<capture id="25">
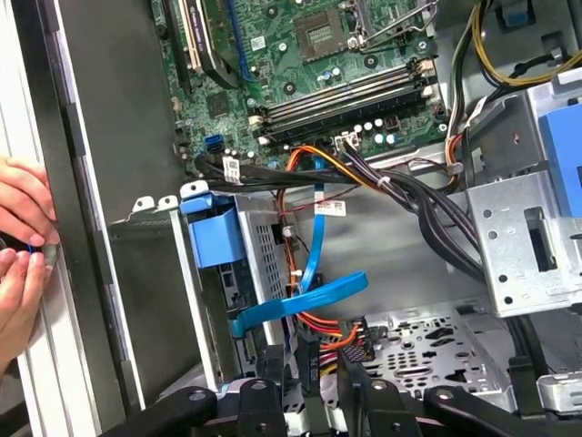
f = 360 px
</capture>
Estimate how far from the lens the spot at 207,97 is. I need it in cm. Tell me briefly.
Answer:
About 35.3 cm.
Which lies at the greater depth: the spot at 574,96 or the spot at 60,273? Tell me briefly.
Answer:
Farther: the spot at 60,273
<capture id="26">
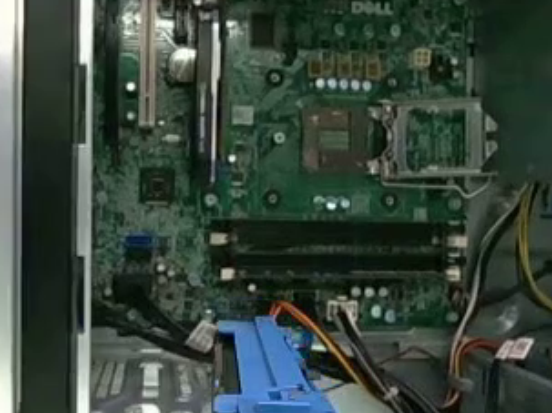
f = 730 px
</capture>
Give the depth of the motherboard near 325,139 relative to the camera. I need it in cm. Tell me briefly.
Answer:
Roughly 45.6 cm.
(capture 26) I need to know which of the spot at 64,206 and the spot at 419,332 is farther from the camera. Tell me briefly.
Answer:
That would be the spot at 419,332.
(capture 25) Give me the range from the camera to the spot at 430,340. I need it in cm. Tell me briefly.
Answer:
It's about 26.6 cm away.
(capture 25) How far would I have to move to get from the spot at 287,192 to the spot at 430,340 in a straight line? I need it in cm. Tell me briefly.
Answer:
16.1 cm or so.
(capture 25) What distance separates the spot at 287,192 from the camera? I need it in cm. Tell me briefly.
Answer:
The spot at 287,192 sits about 30.7 cm away.
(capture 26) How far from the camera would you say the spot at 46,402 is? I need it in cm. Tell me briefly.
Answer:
About 27.6 cm.
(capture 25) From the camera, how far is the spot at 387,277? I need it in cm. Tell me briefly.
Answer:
About 33.3 cm.
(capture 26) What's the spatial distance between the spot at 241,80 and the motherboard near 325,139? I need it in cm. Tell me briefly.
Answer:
Roughly 6.3 cm in a straight line.
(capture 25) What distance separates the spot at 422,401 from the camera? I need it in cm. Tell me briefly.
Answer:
11.8 cm.
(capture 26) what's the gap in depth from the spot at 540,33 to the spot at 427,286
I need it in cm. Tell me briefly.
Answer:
Around 6.4 cm deeper.
